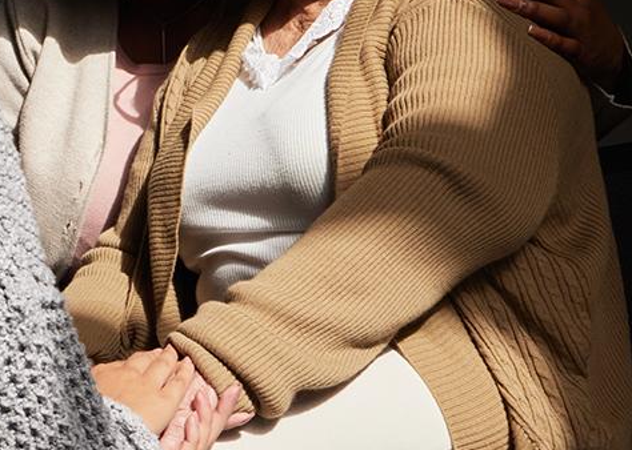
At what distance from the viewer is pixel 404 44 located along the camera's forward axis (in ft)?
5.28

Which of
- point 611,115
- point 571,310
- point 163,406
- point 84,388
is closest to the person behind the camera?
point 84,388

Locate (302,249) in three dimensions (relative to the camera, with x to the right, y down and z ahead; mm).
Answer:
(-13, 22, 1435)

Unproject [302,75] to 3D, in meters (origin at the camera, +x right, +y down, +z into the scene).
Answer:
(-0.01, -0.16, 1.69)

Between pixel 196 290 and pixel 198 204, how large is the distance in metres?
0.11

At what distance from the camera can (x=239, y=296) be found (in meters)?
1.41

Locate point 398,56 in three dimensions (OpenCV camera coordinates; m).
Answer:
(0.08, -0.17, 1.61)

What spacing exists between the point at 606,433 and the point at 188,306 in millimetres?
483

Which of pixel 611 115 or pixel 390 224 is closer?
pixel 390 224

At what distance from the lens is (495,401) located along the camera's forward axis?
59.7 inches

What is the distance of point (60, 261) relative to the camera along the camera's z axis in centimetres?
193

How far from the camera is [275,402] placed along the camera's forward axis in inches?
53.1

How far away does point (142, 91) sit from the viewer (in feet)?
6.50

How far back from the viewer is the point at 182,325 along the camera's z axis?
1374mm

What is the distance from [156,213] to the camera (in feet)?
5.63

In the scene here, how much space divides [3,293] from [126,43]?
1.19 m

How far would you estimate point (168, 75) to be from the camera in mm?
1906

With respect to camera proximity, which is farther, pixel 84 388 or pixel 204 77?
pixel 204 77

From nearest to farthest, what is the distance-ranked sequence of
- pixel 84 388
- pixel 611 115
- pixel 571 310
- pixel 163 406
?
pixel 84 388, pixel 163 406, pixel 571 310, pixel 611 115

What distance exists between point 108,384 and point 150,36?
830 millimetres

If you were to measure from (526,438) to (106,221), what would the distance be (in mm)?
619

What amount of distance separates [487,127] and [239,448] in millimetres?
389

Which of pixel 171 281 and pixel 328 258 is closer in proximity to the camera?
pixel 328 258
